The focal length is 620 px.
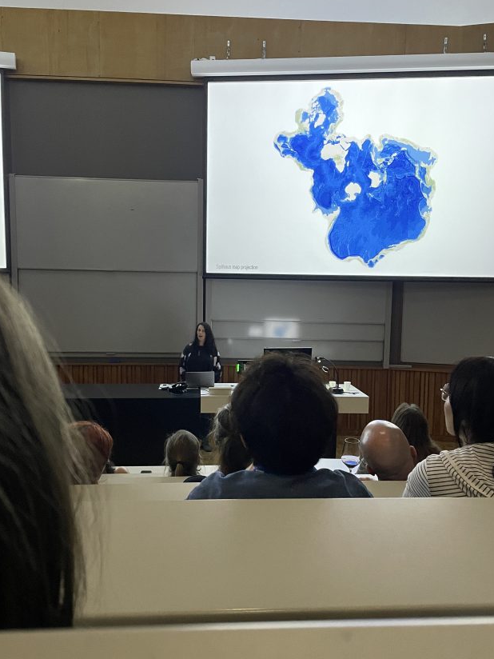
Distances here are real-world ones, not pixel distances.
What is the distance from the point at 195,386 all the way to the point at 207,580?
15.1 ft

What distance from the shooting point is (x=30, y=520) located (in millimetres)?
496

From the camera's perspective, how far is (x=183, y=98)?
6.05 m

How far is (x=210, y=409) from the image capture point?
4.53 meters

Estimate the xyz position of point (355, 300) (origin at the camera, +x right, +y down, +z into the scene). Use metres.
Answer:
(1.06, -0.29, 6.10)

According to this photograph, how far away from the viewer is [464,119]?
5.59 m

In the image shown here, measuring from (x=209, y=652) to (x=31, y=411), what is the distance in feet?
0.78

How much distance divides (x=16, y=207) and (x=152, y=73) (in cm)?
183

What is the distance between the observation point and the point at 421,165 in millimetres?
5713

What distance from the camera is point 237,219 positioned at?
584 centimetres

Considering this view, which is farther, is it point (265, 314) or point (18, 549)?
point (265, 314)

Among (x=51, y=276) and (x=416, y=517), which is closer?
(x=416, y=517)

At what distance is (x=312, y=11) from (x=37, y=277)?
11.2 ft

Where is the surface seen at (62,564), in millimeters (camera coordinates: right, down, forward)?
(-153, 195, 510)

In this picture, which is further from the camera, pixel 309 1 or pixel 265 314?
pixel 265 314

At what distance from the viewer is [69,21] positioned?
233 inches

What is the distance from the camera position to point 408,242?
227 inches

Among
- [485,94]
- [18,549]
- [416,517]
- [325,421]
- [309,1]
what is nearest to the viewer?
[18,549]

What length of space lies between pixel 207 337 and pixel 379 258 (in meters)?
1.78

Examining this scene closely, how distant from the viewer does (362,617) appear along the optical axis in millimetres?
427

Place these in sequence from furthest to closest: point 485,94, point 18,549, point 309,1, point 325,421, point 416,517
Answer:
point 485,94 → point 309,1 → point 325,421 → point 416,517 → point 18,549

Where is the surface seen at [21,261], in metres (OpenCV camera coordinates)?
(-2.15, -0.65, 5.91)

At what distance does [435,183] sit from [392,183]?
0.38 meters
